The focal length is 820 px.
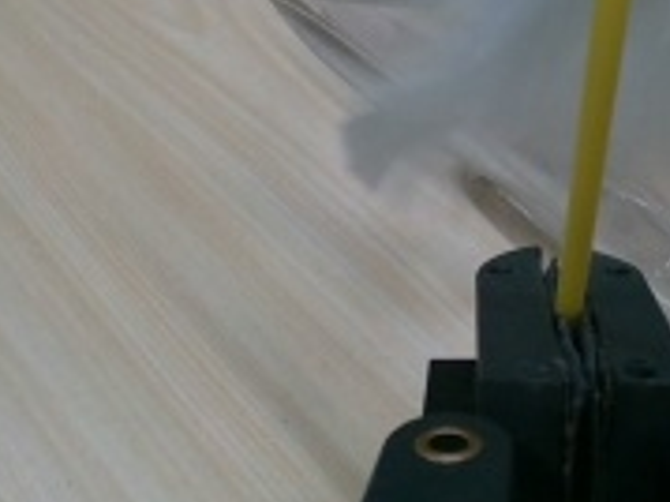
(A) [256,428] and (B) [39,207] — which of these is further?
(B) [39,207]

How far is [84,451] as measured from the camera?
0.27m

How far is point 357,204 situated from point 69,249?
4.13 inches

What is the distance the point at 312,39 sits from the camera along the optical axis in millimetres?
245

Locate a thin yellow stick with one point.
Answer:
[604, 80]

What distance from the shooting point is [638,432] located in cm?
7.4

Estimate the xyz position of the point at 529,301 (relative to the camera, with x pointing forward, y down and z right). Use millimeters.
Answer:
(97, 6, 24)

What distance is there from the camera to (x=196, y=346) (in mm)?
286

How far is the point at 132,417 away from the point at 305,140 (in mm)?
124

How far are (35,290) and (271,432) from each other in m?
0.10

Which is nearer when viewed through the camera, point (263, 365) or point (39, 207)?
point (263, 365)

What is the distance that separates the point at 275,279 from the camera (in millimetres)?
297

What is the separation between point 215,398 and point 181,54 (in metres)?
0.16

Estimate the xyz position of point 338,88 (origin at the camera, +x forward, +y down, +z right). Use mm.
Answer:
(344, -67, 3)

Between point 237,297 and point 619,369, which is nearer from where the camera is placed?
point 619,369

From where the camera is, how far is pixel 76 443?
0.27 metres

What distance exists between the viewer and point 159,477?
263 mm

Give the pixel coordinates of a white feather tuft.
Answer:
(533, 24)

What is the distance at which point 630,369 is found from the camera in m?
0.08
